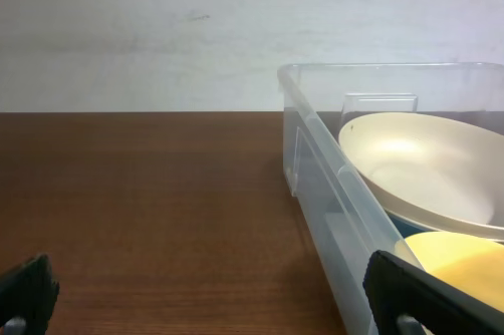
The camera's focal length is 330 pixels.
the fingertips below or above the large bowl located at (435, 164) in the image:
Below.
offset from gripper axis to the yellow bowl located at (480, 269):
19.9 centimetres to the right, then 10.9 centimetres down.
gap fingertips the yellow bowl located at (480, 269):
25.1 centimetres.
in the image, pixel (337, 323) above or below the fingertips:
Below.
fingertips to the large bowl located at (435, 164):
39.8 centimetres.
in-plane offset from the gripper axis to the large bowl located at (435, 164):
26.7 centimetres to the right, then 10.9 centimetres down.
